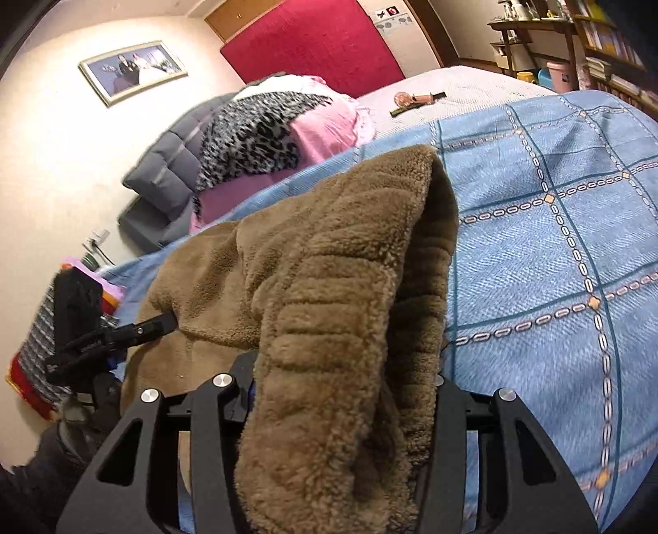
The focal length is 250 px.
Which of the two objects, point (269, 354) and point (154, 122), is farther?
point (154, 122)

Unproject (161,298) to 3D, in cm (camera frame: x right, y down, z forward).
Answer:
(-16.6, 2.9, 21.6)

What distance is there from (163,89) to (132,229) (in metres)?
1.453

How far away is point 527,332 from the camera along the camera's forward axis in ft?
0.433

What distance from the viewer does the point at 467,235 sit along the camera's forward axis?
216mm

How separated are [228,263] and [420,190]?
165 millimetres

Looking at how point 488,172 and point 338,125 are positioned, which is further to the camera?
point 338,125

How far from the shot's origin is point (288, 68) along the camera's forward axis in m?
2.437

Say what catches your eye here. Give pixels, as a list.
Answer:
- bed [576,230]

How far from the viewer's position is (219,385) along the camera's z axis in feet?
0.237

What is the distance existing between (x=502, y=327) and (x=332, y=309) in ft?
0.513

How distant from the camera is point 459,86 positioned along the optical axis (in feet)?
3.230

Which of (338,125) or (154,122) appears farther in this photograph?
(154,122)

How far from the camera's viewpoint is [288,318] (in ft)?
0.204

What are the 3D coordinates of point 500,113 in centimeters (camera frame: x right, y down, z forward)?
(26.1, -23.3, 25.8)

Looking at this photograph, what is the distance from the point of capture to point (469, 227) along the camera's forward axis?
220 millimetres

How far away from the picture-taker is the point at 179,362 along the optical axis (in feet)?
0.567

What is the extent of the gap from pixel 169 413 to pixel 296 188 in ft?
1.320
